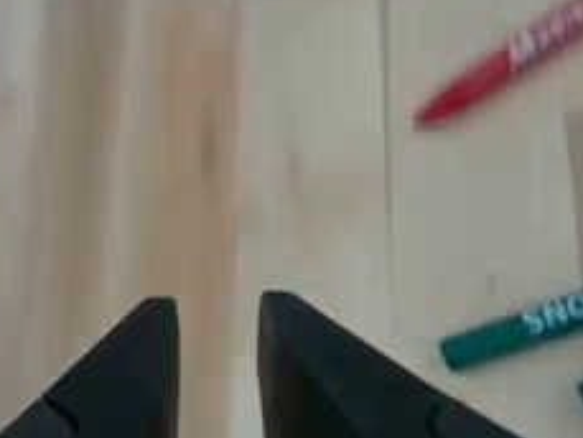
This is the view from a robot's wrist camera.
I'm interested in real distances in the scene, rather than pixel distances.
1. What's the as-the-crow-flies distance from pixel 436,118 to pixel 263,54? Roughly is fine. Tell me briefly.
My estimate is 0.06 meters.
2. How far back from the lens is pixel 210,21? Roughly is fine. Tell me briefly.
That's 0.26 meters.
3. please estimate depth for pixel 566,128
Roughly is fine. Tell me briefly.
Estimated at 0.21 meters.
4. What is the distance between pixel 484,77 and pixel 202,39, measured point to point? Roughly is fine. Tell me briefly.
The distance is about 0.09 meters.
